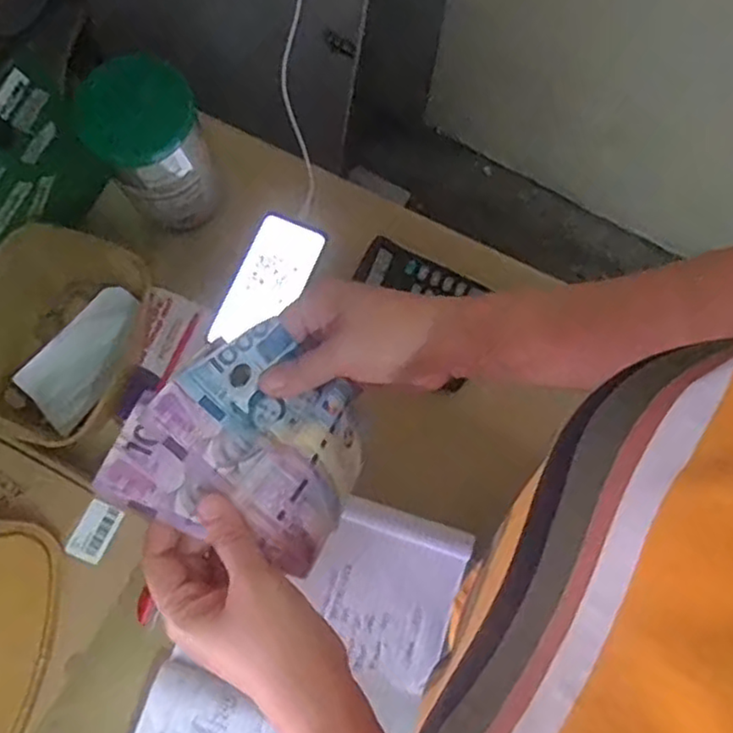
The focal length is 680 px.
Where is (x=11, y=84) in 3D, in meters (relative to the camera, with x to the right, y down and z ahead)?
(-0.291, -0.232, 0.559)

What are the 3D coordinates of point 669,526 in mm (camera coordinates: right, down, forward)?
(97, 52, 219)

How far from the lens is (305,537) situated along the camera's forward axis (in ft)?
1.323

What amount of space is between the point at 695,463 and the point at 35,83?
1.951ft

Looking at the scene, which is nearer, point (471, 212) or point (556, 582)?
point (556, 582)

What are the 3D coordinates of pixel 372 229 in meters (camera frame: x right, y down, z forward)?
(0.006, -0.148, 0.735)

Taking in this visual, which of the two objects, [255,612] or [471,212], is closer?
[255,612]

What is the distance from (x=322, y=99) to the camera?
1175 mm

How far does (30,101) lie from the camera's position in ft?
1.926

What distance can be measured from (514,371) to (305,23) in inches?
35.02

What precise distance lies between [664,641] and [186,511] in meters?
0.266

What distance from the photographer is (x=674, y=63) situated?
1.287m

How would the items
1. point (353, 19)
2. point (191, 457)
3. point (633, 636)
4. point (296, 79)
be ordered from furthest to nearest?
point (296, 79) > point (353, 19) > point (191, 457) > point (633, 636)

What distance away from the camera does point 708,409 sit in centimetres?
22.9

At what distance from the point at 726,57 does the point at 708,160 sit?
25.0 cm

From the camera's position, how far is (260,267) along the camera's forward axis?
2.330ft

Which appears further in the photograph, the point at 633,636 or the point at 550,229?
the point at 550,229

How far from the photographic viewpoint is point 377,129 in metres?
1.419

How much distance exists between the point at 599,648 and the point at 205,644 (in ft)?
0.679

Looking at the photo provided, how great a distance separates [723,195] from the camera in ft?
5.102

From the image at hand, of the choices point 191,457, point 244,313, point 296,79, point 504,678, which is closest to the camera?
point 504,678

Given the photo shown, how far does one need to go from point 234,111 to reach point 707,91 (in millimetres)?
923

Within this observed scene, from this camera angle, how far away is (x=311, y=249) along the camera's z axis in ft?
2.342
